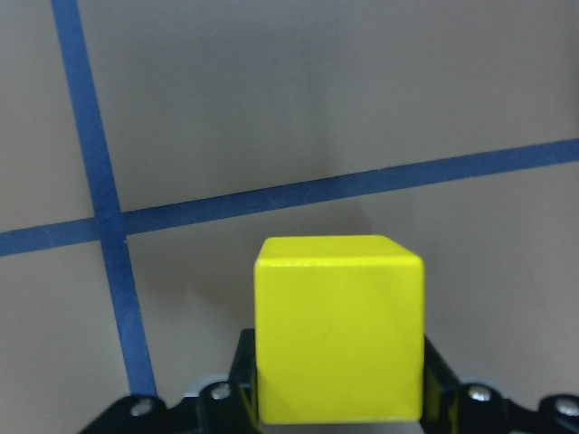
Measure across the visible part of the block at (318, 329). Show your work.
True size: about 5.0 cm
Opposite edges: (256, 331), (423, 327)
Apparent size = sqrt((423 - 256)^2 + (331 - 327)^2) = 167 px
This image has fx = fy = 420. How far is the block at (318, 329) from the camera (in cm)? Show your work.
Depth = focal length * true size / apparent size = 420 * 5.0 / 167 = 12.6 cm
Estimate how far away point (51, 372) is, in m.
0.178
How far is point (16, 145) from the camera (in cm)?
17.0
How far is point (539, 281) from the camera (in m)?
0.193
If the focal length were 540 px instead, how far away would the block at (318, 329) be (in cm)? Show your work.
Depth = focal length * true size / apparent size = 540 * 5.0 / 167 = 16.2 cm
